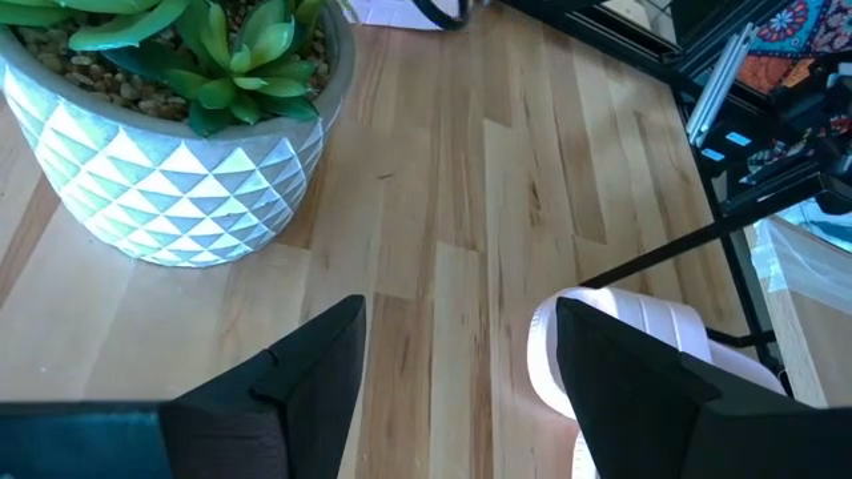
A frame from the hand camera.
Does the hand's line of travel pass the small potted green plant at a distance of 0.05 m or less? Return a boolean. false
